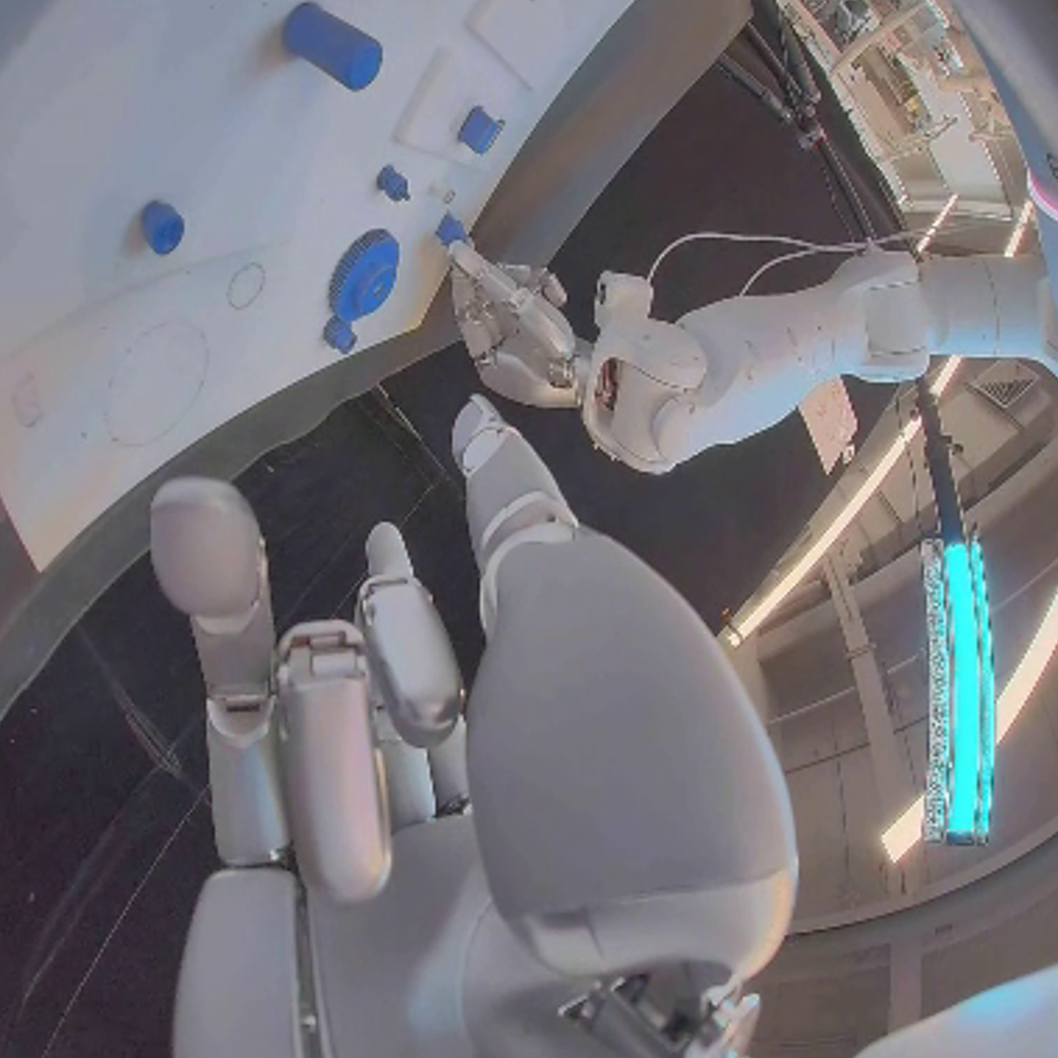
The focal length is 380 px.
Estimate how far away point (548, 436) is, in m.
0.987
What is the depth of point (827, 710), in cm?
211.5
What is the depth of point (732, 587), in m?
1.055
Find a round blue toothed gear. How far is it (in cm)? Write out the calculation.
Location: (367, 274)
Edges: (343, 320), (386, 232)
Span in the image = sqrt((386 - 343)^2 + (320 - 232)^2) = 98 px
Actual span: about 5.9 cm
Distance = focal length * actual span / span in the image = 380 * 5.9 / 98 = 22.9 cm
